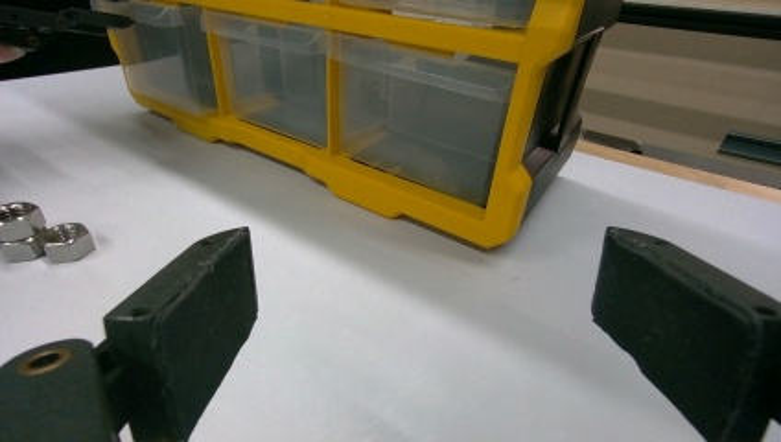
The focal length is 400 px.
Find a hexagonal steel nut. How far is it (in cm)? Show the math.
Location: (23, 221)
Edge pixels: (23, 203), (23, 238)
Apparent span = 238 − 203 = 35 px
Actual span ≈ 1.9 cm
Depth = focal length × actual span ÷ apparent span = 400 × 1.9 ÷ 35 = 21.7 cm
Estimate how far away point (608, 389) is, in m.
0.167
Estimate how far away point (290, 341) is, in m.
0.178
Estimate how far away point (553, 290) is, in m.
0.217
